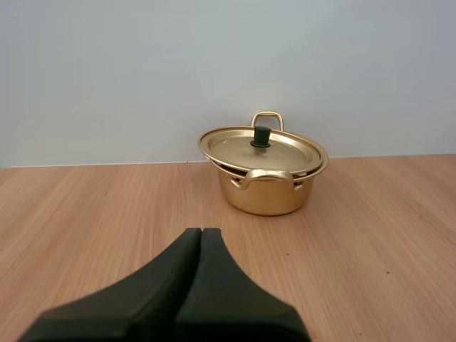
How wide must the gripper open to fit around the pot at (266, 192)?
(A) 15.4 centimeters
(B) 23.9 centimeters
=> (A) 15.4 centimeters
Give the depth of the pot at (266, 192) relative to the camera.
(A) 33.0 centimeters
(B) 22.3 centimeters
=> (A) 33.0 centimeters
